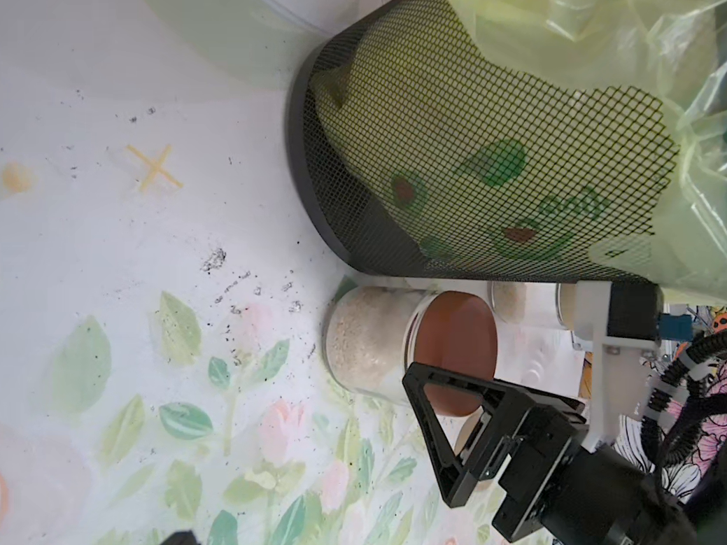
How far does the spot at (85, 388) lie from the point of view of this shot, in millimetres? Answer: The camera is 266 mm from the spot at (85, 388).
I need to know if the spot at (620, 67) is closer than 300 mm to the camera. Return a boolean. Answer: true
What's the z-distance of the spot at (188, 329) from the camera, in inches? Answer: Depth: 12 in.
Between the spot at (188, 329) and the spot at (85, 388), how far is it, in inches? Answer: approx 2 in
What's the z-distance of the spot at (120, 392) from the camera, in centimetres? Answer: That's 28 cm.
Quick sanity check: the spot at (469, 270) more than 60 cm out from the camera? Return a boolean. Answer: false
